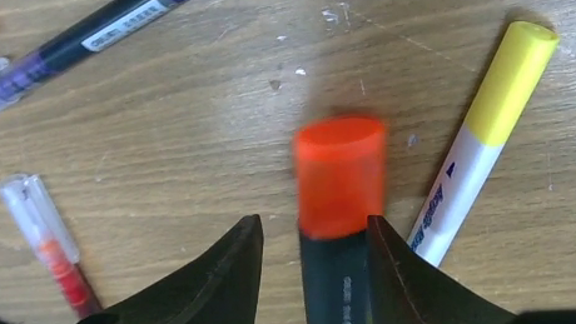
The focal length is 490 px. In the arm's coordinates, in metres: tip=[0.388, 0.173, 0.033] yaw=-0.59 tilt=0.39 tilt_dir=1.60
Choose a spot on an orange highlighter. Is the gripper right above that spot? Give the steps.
Orange highlighter: pixel (338, 151)
Spot straight below the gripper: (312, 228)
Error right in the image ≈ 0.007 m
Error up in the image ≈ 0.027 m
Image right, in the arm's axes = (cos(yaw), sin(yaw)) = (cos(-0.59), sin(-0.59)) = (0.831, -0.556)
Image up, in the arm's axes = (-sin(yaw), cos(yaw)) = (0.556, 0.831)
Move = error right · image right + error up · image up = 0.007 · (0.831, -0.556) + 0.027 · (0.556, 0.831) = (0.021, 0.019) m
Goal = tip + move = (0.388, 0.173) + (0.021, 0.019) = (0.409, 0.192) m
Distance to move = √(0.021² + 0.019²) = 0.028 m
Lined up (within 0.02 m)? 0.028 ≥ 0.02, so no
